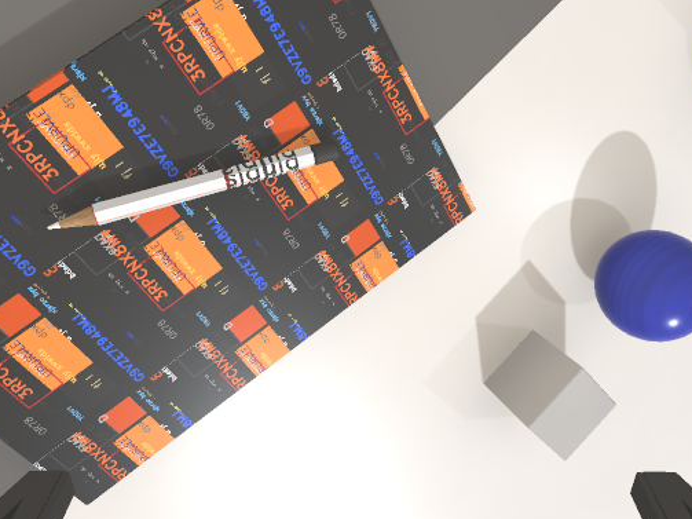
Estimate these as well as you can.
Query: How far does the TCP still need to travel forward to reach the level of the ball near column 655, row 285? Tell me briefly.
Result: The approach-axis offset between the TCP and the ball near column 655, row 285 is 17.5 cm.
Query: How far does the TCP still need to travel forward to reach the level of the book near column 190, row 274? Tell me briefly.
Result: The approach-axis offset between the TCP and the book near column 190, row 274 is 13.2 cm.
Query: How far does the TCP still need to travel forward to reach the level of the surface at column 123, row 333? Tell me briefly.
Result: The approach-axis offset between the TCP and the surface at column 123, row 333 is 12.0 cm.
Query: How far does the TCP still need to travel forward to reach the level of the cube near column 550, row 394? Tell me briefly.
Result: The approach-axis offset between the TCP and the cube near column 550, row 394 is 15.9 cm.
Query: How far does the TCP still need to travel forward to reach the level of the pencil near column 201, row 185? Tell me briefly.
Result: The approach-axis offset between the TCP and the pencil near column 201, row 185 is 13.3 cm.
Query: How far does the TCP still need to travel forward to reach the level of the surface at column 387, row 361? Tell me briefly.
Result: The approach-axis offset between the TCP and the surface at column 387, row 361 is 16.8 cm.
